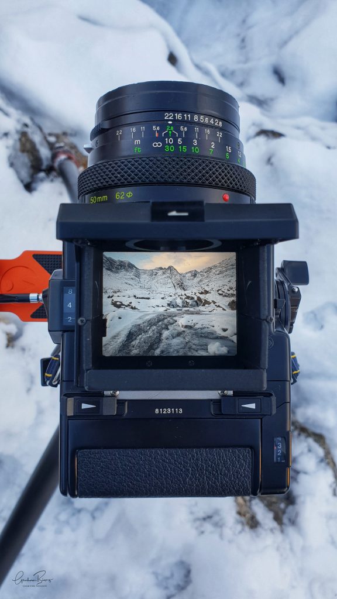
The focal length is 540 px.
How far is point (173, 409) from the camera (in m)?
0.229
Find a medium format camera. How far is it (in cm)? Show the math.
Position in the image: (172, 306)
Endpoints: (166, 81), (178, 495)
Size in the image = sqrt((178 - 166)^2 + (495 - 81)^2) = 414 px
True size ≈ 17.3 cm
Depth = focal length * true size / size in the image = 540 * 17.3 / 414 = 22.6 cm
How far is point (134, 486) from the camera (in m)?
0.232
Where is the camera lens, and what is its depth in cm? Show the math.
Position in the image: (166, 147)
Endpoints: (87, 147), (243, 147)
Size in the image = 243 - 87 = 156 px
True size ≈ 6.5 cm
Depth = focal length * true size / size in the image = 540 * 6.5 / 156 = 22.5 cm
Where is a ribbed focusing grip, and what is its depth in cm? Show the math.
Position in the image: (167, 174)
Endpoints: (80, 174), (254, 176)
Size in the image = sqrt((254 - 80)^2 + (176 - 174)^2) = 174 px
True size ≈ 7.2 cm
Depth = focal length * true size / size in the image = 540 * 7.2 / 174 = 22.3 cm
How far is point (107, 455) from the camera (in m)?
0.229
